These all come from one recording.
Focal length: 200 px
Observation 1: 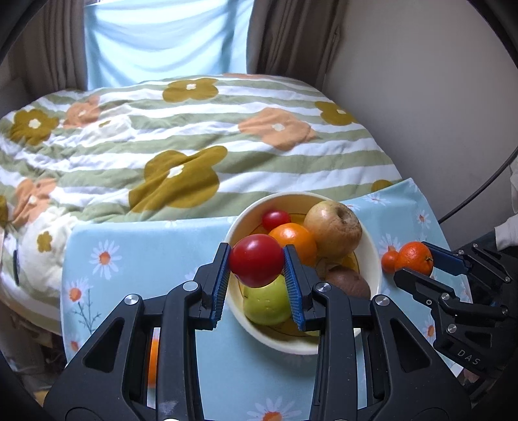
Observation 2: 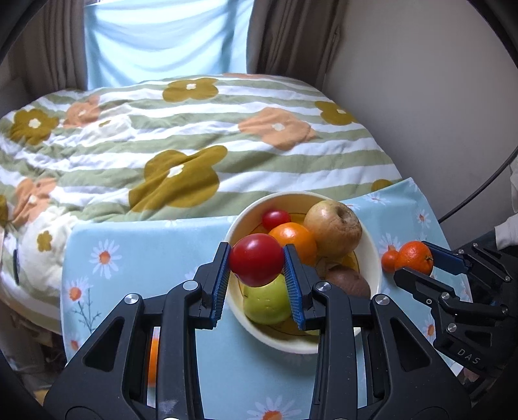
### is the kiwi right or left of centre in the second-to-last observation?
right

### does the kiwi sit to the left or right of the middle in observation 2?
right

